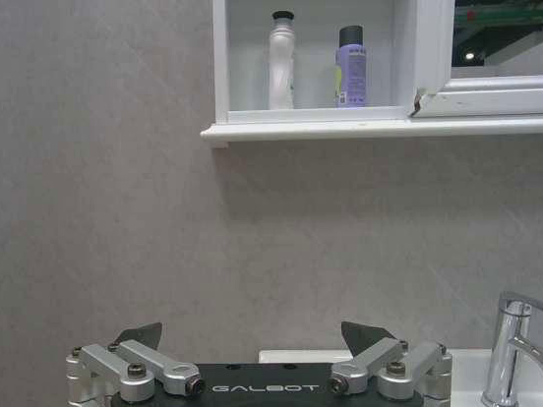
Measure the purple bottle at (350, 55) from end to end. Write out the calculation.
Actual span ≈ 11.9 cm
Edges: (350, 26), (350, 106)
Span in the image = 106 - 26 = 80 px
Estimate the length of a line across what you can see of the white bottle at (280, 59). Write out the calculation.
Actual span ≈ 3.5 cm
Edges: (269, 59), (293, 60)
Span in the image = √((293 - 269)² + (60 - 59)²) = 24 px
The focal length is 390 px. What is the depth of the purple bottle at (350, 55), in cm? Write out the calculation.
Depth = focal length · actual span / span in the image = 390 · 11.9 / 80 = 58.0 cm
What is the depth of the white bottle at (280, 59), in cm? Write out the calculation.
Depth = focal length · actual span / span in the image = 390 · 3.5 / 24 = 56.9 cm
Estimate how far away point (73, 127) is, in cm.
67.7
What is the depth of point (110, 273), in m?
0.711
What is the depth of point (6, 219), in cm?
70.8
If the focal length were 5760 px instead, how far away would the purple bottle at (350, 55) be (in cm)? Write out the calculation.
Depth = focal length · actual span / span in the image = 5760 · 11.9 / 80 = 856.8 cm
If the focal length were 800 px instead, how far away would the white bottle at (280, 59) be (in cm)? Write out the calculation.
Depth = focal length · actual span / span in the image = 800 · 3.5 / 24 = 116.7 cm
